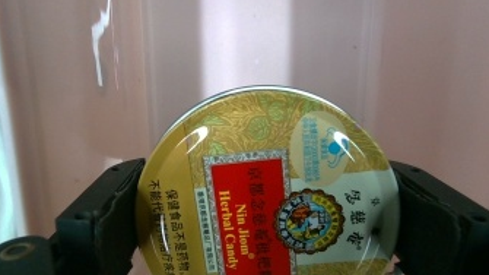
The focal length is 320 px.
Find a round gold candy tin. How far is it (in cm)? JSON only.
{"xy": [267, 214], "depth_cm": 7.2}
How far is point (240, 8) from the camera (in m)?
0.195
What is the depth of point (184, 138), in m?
0.070
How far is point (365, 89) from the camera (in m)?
0.203
